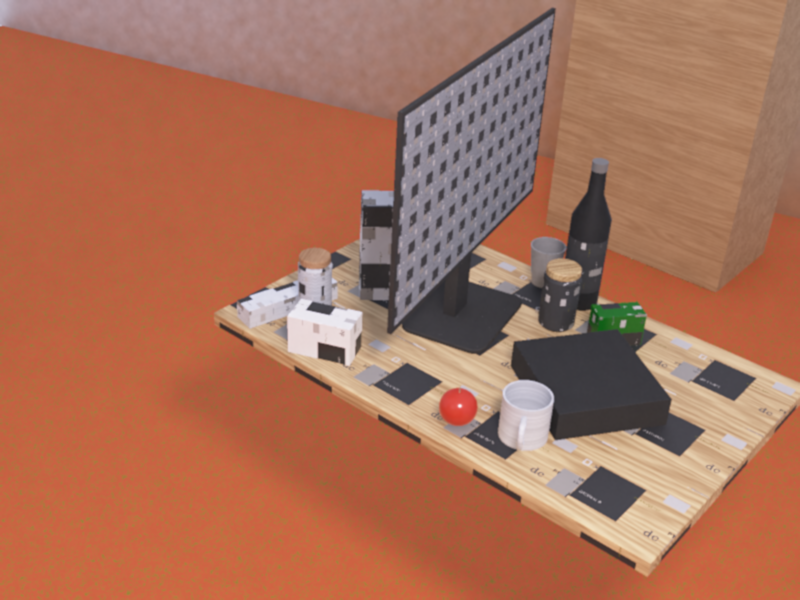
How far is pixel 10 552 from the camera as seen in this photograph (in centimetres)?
263.2

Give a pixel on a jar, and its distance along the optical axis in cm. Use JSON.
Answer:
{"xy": [315, 276], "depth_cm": 188.3}

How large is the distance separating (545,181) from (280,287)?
2813 millimetres

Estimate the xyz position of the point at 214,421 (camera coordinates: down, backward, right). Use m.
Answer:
(0.362, -3.105, -0.552)

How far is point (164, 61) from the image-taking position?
5617mm

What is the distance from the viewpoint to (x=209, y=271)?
3832mm

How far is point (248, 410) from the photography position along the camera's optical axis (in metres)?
3.157

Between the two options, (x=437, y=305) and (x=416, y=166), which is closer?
(x=416, y=166)

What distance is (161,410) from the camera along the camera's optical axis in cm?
313.8

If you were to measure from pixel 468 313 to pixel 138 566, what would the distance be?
46.81 inches

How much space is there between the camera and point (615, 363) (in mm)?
1794

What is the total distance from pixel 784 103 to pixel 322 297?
2381 mm

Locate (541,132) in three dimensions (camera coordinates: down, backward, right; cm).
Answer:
(-76.8, -478.5, 64.9)

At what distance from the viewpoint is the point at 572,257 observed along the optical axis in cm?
198.8

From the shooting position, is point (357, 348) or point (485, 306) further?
point (485, 306)

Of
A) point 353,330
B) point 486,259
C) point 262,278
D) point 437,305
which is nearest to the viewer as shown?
point 353,330

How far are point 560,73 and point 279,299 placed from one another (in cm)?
299.4

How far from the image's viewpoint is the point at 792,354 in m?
3.547
